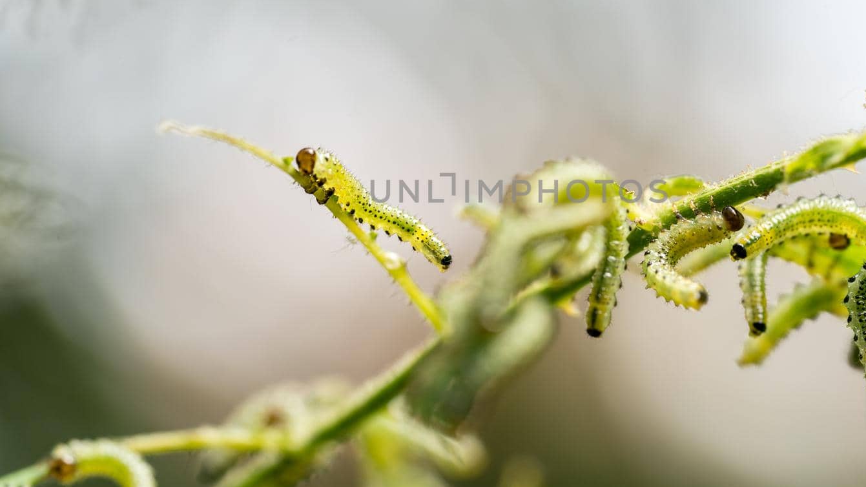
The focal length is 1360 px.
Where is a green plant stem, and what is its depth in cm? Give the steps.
Position in the image: (338, 212)
Edges: (168, 121), (443, 317)
Size in pixels = √((443 − 168)² + (317 − 121)²) = 338 px
Actual size ≈ 3.1 cm
Depth = focal length × actual size / size in pixels = 1360 × 3.1 / 338 = 12.5 cm
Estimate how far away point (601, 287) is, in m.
0.12
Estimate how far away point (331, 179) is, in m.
0.13
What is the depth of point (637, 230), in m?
0.12
